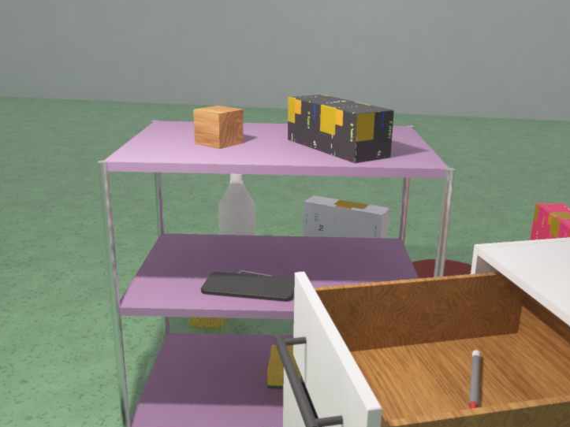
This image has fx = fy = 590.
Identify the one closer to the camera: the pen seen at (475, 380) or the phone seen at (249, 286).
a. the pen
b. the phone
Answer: a
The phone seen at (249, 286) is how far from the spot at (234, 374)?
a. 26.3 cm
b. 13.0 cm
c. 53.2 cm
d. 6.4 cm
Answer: a
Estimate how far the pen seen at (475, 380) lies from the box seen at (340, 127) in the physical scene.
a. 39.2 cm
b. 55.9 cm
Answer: a
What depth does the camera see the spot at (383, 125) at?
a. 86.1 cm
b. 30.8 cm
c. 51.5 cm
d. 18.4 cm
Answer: a
